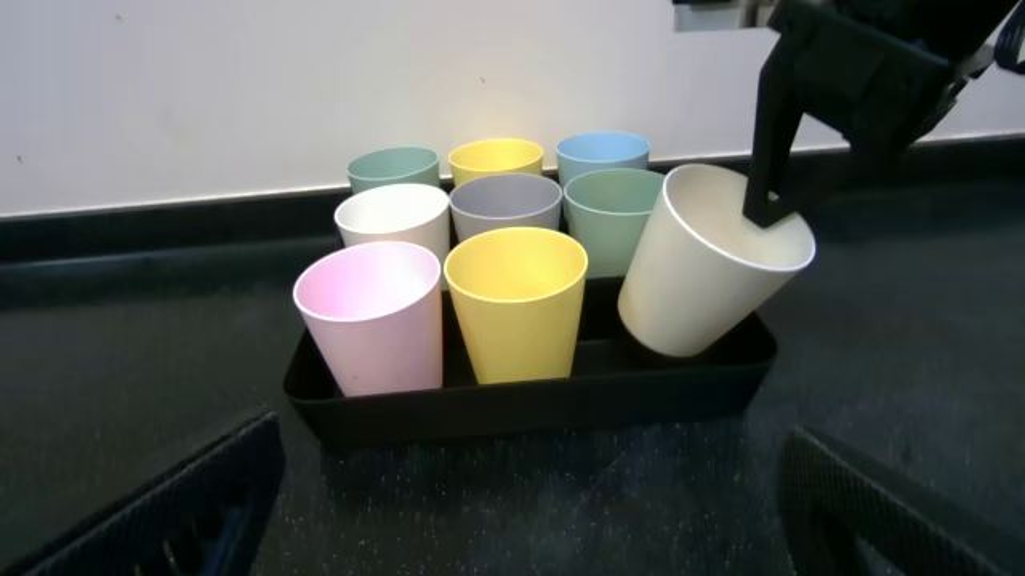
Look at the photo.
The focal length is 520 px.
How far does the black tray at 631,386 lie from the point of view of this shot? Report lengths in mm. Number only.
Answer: 267
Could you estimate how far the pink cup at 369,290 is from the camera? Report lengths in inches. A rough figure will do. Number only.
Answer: 12
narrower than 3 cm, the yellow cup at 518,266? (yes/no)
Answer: no
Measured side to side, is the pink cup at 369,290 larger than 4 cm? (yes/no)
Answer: yes
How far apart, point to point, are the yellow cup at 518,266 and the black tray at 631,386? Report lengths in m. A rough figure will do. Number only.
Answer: 0.09
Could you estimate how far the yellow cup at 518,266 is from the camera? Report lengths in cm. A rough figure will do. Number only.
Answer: 30
